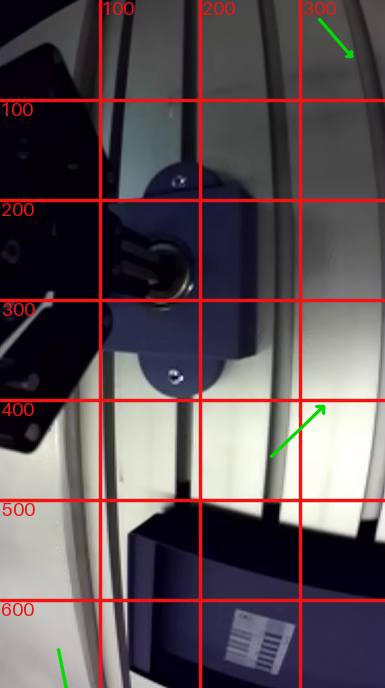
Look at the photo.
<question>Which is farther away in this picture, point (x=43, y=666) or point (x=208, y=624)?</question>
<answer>point (x=43, y=666)</answer>
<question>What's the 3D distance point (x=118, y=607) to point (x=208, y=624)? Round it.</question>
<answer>3 inches</answer>
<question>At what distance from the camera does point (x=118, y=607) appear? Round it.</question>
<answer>9 inches</answer>
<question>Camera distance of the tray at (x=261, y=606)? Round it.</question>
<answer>7 inches</answer>
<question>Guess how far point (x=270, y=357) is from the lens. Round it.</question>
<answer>7 inches</answer>
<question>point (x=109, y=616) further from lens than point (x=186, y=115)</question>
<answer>yep</answer>
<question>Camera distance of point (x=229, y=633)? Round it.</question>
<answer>7 inches</answer>
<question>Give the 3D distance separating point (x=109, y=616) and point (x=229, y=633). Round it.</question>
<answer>4 inches</answer>
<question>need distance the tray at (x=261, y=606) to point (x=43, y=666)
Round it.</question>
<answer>11 inches</answer>
